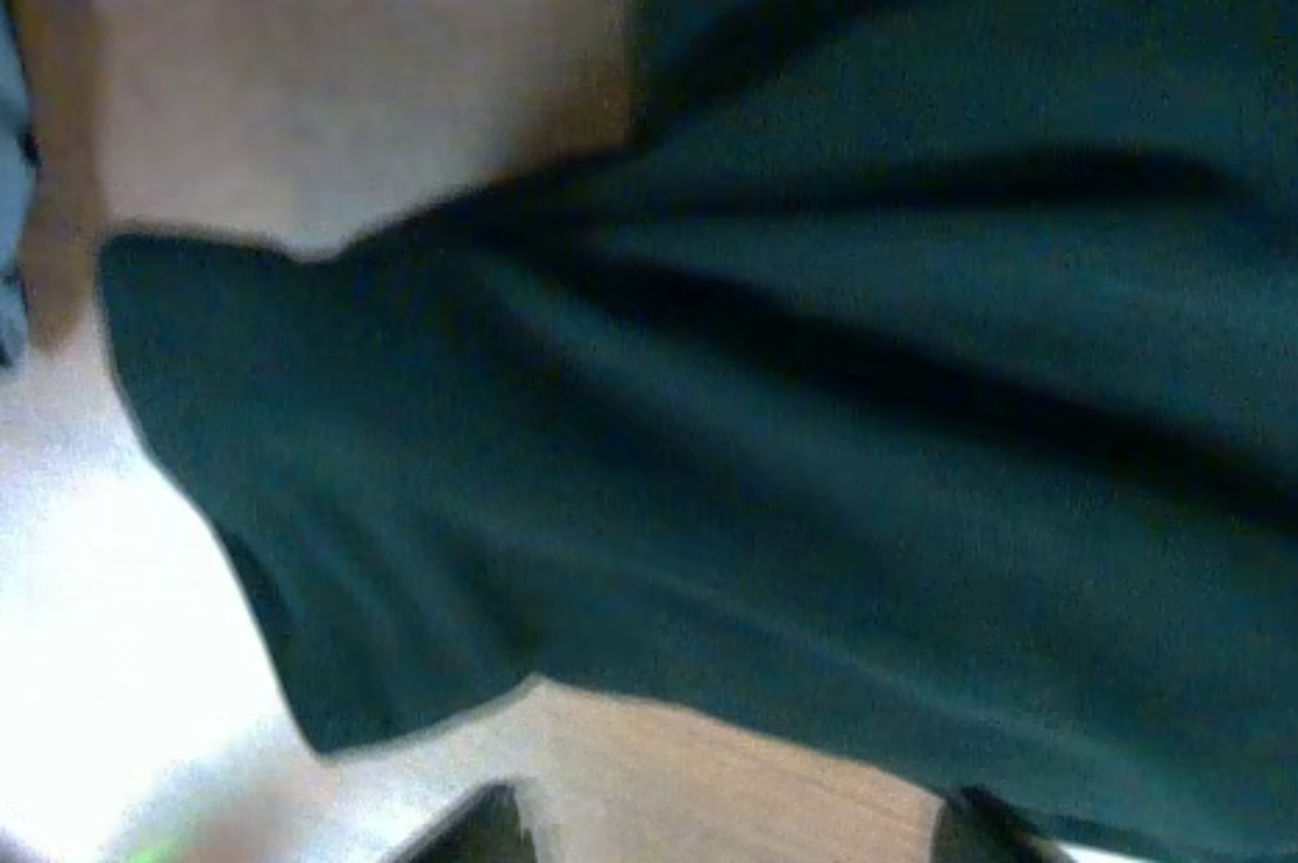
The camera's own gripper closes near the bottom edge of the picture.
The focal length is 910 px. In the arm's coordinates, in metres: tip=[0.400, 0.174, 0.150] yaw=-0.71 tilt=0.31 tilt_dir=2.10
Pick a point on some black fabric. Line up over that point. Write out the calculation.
Black fabric: at (934, 421)
Going straight down, the gripper lands at: (888, 481)
Gap right in the image: about 0.009 m
Gap up in the image: about 0.013 m
Image right, in the arm's axes = (cos(yaw), sin(yaw)) = (cos(-0.71), sin(-0.71)) = (0.758, -0.652)
Image up, in the arm's axes = (-sin(yaw), cos(yaw)) = (0.652, 0.758)
Move = gap right * image right + gap up * image up = 0.009 * (0.758, -0.652) + 0.013 * (0.652, 0.758) = (0.015, 0.004) m
Target = tip + move = (0.400, 0.174) + (0.015, 0.004) = (0.415, 0.178) m
Length of the move = sqrt(0.015^2 + 0.004^2) = 0.016 m
Lined up before moving (within 0.02 m)? 0.016 < 0.02, so yes
